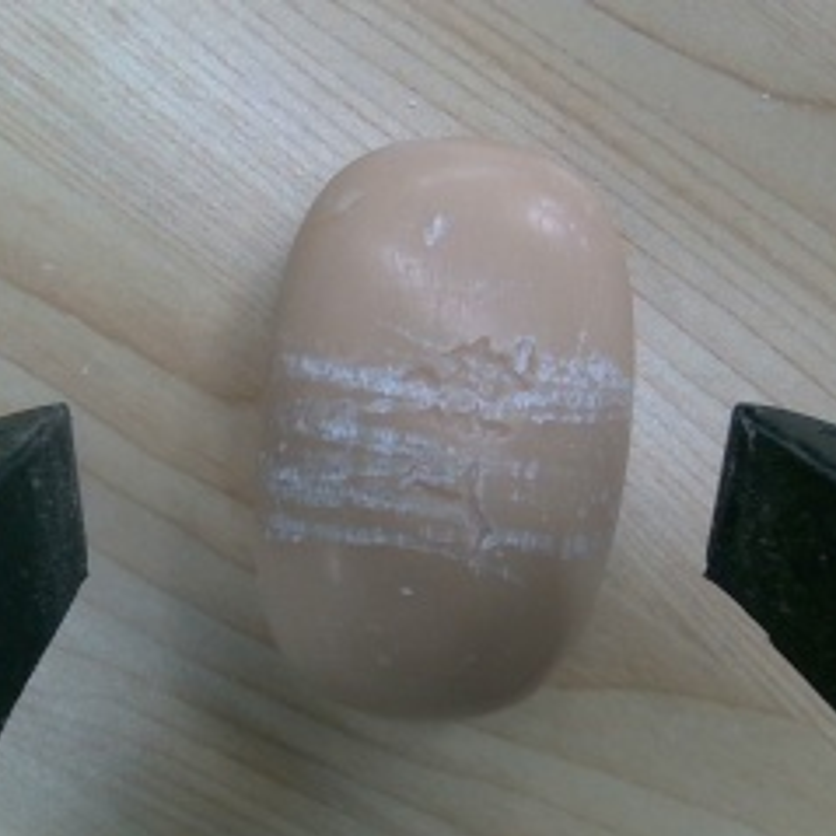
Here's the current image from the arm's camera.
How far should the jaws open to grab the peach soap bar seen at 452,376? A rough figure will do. 5 cm
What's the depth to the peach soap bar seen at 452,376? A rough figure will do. 11 cm
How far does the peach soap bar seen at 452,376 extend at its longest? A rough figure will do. 9 cm
